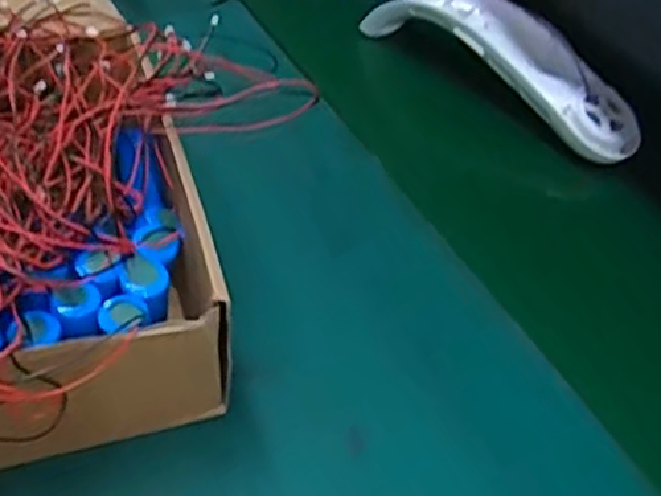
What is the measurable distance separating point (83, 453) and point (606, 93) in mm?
364

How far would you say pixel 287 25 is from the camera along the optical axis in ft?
2.00

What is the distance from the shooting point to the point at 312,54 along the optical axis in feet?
2.01

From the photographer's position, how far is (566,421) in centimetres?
36.5

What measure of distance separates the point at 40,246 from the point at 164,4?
35.3 centimetres

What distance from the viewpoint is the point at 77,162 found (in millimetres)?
327

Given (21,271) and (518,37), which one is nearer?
(21,271)

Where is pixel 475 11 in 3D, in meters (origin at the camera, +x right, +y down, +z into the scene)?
(0.095, -0.155, 0.555)

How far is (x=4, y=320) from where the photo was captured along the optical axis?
0.973 ft

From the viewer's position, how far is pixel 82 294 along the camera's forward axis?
303 mm

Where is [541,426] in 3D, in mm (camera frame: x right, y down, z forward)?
(91, 77, 368)

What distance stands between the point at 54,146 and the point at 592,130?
1.007 feet

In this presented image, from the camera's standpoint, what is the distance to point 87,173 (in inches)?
12.82

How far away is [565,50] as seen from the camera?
533 millimetres

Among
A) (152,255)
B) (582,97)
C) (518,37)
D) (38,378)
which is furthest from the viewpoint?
(518,37)

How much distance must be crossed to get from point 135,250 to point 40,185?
4.5 cm

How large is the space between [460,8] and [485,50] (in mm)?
47

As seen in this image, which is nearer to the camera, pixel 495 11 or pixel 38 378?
pixel 38 378

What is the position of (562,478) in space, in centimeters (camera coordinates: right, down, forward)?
(9.7, 9.6, 35.6)

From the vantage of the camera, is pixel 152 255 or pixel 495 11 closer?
pixel 152 255

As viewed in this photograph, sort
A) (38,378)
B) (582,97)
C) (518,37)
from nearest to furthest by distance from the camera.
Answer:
(38,378)
(582,97)
(518,37)

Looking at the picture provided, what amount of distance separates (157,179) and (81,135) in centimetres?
3.9

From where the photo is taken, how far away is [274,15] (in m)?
0.61
